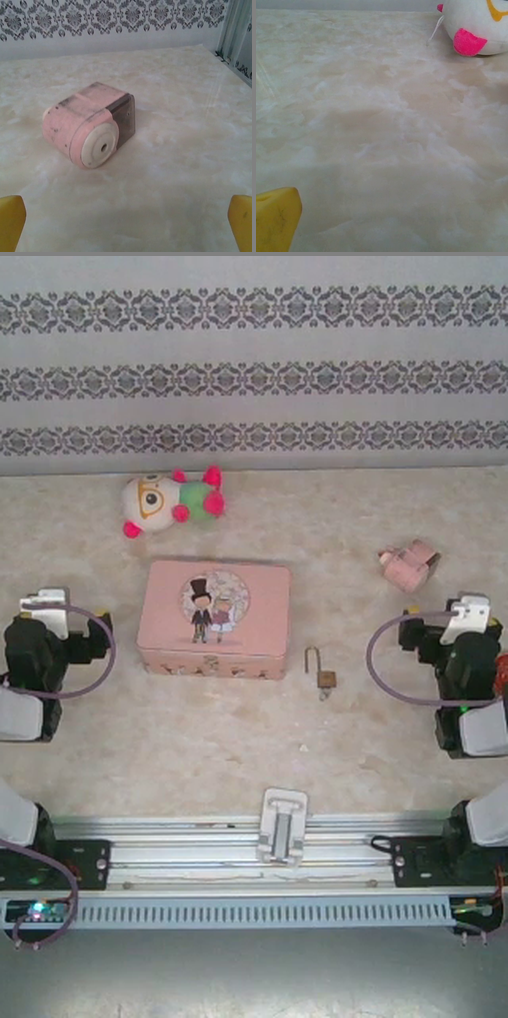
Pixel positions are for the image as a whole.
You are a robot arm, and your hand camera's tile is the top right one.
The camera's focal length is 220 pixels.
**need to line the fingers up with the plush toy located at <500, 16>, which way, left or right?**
Right

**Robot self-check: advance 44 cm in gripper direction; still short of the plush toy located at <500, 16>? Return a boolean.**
False

